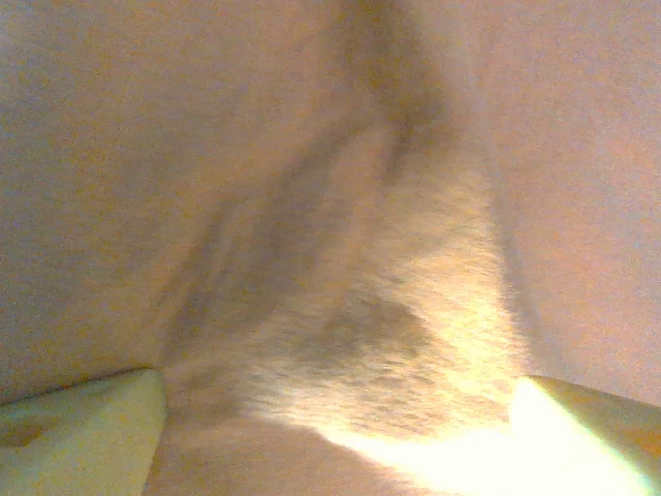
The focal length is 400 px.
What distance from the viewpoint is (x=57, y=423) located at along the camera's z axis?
69mm

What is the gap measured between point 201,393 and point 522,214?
103 mm

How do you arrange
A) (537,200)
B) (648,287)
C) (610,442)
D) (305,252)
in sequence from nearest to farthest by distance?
1. (610,442)
2. (305,252)
3. (537,200)
4. (648,287)

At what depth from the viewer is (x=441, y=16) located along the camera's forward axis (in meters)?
0.100

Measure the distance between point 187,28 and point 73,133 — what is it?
32 millimetres

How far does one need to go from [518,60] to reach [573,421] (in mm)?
91

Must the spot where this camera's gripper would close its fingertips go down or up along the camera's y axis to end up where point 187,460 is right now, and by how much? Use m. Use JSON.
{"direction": "down", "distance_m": 0.019}

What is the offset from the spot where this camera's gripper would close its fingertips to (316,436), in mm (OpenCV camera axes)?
(-5, 18, 17)

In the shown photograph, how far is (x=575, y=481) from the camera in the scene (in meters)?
0.070

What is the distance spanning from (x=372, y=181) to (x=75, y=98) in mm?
67

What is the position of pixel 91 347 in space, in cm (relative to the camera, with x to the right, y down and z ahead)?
(-5.3, 2.2, 8.8)

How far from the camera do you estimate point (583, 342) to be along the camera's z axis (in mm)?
140

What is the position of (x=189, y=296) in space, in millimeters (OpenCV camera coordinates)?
(-33, 11, 93)

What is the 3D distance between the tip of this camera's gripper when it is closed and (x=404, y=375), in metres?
0.027

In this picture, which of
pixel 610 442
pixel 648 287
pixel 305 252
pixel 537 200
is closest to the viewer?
pixel 610 442

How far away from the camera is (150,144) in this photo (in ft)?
0.278

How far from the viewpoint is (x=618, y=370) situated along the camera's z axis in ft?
0.488

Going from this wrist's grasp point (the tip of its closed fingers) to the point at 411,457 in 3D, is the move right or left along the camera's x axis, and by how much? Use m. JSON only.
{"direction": "right", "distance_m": 0.023}

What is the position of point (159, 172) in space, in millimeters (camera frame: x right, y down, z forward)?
(-37, -16, 86)

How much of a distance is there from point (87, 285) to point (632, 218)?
0.165 metres

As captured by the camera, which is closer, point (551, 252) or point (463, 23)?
point (463, 23)

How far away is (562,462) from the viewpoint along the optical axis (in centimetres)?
7.4

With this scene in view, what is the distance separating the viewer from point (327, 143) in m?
0.097

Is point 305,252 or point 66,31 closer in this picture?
point 66,31

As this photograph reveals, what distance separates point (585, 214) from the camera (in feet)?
0.422
